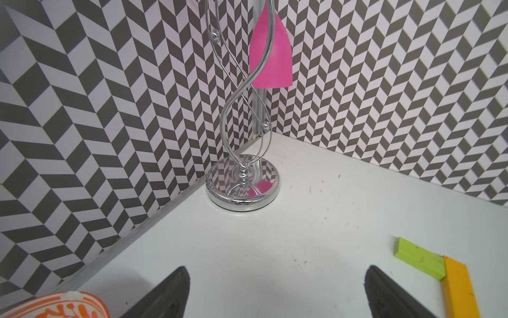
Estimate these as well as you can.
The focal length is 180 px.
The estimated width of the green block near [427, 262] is 3.3 centimeters.
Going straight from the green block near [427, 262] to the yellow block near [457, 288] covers 3.7 centimeters.
